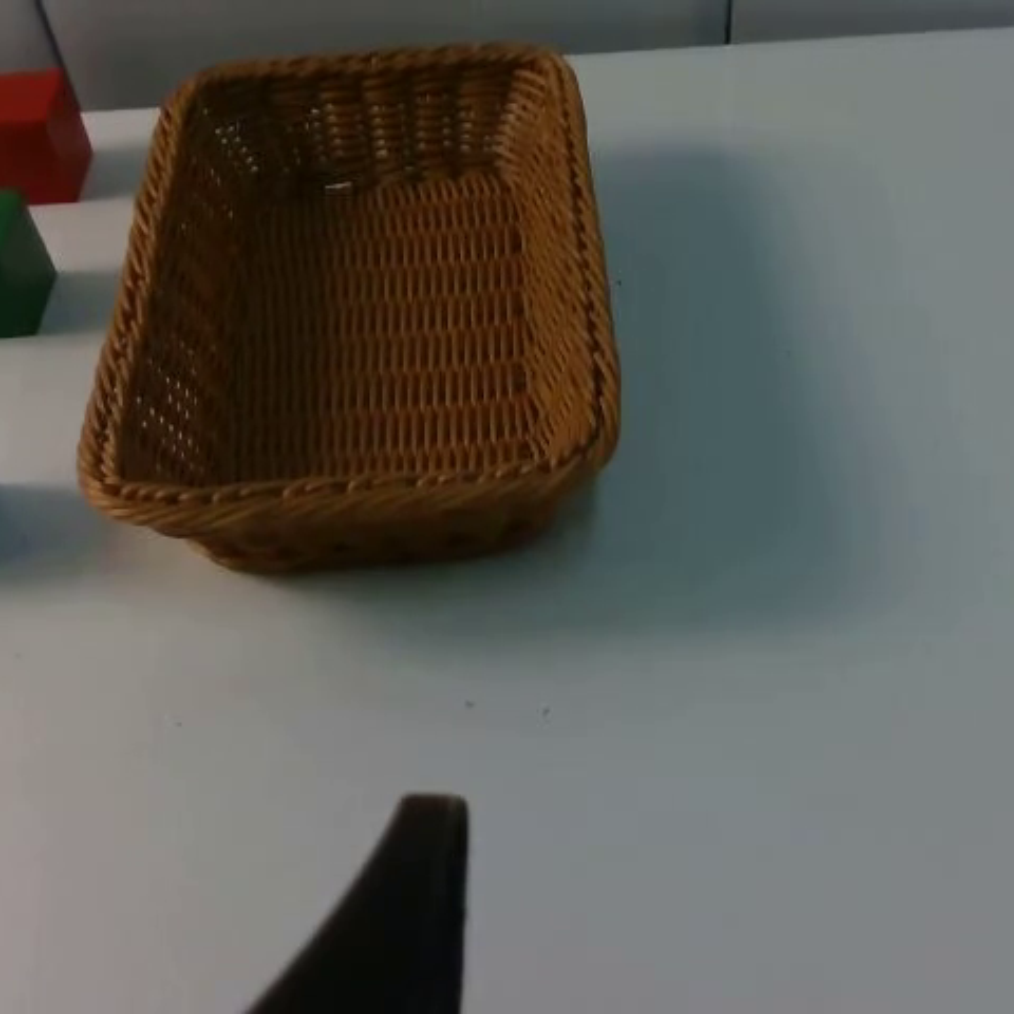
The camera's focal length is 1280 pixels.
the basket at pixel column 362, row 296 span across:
20.0 cm
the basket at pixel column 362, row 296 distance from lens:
61.4 cm
